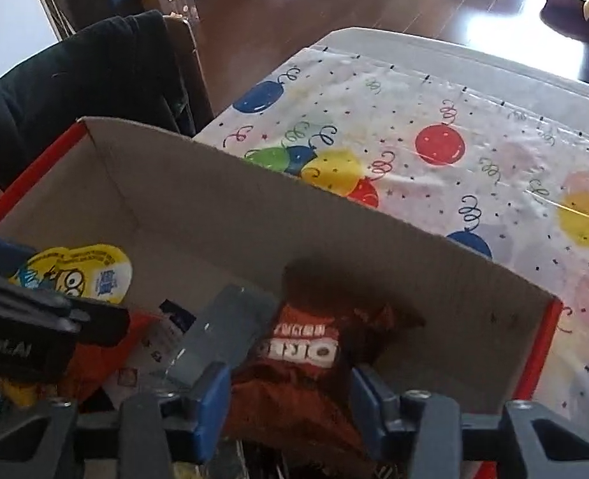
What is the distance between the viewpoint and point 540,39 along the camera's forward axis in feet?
6.013

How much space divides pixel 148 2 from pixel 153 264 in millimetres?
1993

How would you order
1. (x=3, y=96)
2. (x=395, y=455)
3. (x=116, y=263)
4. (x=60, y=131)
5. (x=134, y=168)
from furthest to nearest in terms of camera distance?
(x=60, y=131) > (x=3, y=96) > (x=134, y=168) > (x=116, y=263) > (x=395, y=455)

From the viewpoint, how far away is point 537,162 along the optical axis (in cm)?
33.8

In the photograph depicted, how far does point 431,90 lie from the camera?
407 millimetres

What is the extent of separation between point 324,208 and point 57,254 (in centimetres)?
13.0

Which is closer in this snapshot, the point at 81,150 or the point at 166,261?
the point at 81,150

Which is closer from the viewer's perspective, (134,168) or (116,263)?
(116,263)

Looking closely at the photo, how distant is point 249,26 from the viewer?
6.950ft

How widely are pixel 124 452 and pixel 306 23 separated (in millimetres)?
2255

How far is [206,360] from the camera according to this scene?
0.241m

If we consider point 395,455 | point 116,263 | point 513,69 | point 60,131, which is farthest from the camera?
point 60,131

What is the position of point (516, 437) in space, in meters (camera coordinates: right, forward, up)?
(0.040, 0.072, -0.034)

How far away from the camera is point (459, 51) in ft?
1.464

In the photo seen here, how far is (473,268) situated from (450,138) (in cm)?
21.9

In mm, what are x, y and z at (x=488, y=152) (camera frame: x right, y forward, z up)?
(154, 351, 71)

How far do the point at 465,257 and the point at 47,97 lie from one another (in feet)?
1.664

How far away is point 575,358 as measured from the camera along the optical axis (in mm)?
241

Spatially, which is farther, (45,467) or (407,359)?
(407,359)

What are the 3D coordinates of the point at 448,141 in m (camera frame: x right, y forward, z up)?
(0.123, 0.363, 0.079)

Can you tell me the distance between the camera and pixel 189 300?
0.981 feet

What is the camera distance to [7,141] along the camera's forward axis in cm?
46.3

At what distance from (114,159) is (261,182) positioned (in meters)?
0.123
